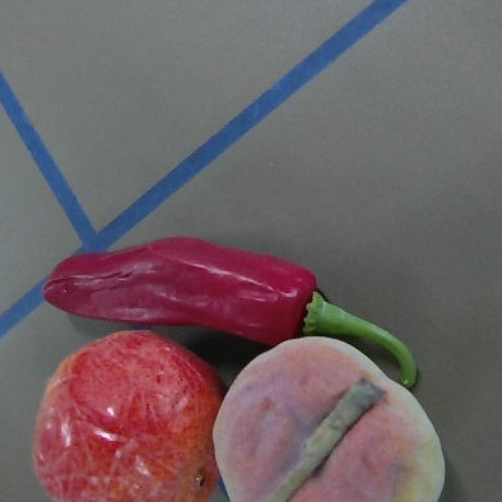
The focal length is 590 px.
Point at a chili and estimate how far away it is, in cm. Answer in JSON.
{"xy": [182, 288], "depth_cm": 24.5}
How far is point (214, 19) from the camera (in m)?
0.293
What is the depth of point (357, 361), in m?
0.207
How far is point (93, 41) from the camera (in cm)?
31.7
